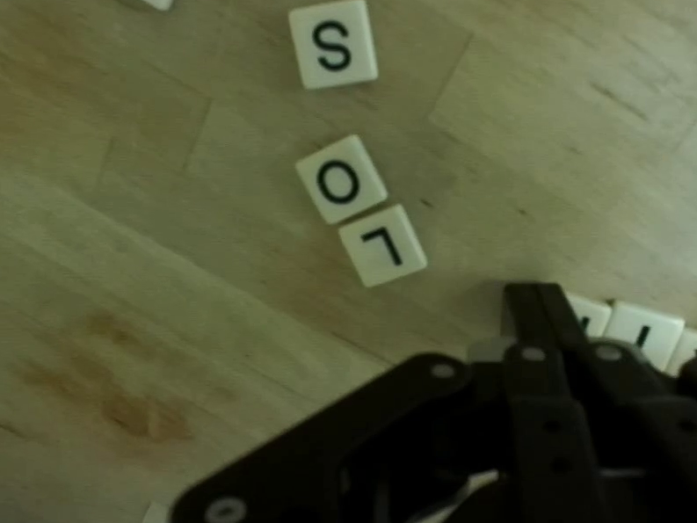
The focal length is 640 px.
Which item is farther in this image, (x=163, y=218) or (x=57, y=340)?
(x=57, y=340)

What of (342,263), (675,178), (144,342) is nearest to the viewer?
(675,178)

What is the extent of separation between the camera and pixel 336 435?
10.1 centimetres

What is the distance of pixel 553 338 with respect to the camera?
0.436ft

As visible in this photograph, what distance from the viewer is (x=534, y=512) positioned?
7.5 cm

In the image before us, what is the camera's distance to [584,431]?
0.305 ft

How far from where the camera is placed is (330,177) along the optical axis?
168 mm

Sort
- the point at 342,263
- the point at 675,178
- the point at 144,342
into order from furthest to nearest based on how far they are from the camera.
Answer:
the point at 144,342
the point at 342,263
the point at 675,178

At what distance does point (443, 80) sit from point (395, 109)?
14 millimetres

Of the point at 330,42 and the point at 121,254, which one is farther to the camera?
the point at 121,254

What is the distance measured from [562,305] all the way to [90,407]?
159 millimetres

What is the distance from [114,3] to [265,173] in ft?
0.182

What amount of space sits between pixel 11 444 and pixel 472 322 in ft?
0.555

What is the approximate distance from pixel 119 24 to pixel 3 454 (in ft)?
0.524

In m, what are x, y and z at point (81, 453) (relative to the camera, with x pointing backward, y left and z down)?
(-0.232, 0.091, 0.066)

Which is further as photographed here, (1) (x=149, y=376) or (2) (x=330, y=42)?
(1) (x=149, y=376)

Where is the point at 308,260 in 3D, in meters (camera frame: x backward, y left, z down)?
(-0.183, 0.011, 0.000)

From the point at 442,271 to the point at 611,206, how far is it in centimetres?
4.7

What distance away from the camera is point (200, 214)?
0.186 metres

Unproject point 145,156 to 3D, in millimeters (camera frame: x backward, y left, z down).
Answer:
(-183, 55, -29)

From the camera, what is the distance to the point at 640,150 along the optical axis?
0.493ft

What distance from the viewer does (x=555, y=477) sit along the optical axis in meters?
0.083

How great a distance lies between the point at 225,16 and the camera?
163mm
